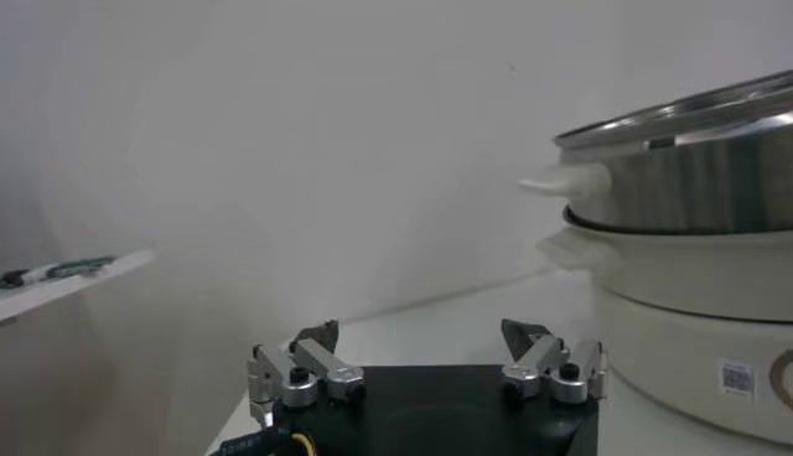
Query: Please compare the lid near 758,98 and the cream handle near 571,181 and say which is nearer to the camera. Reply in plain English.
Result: Between the lid near 758,98 and the cream handle near 571,181, the one more in the foreground is the lid.
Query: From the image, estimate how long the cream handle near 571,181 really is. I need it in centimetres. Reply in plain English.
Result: The maximum extent of the cream handle near 571,181 is roughly 7.1 centimetres.
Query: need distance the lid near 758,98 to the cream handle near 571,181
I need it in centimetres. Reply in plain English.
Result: The vector from the lid near 758,98 to the cream handle near 571,181 has a length of 11.1 centimetres.
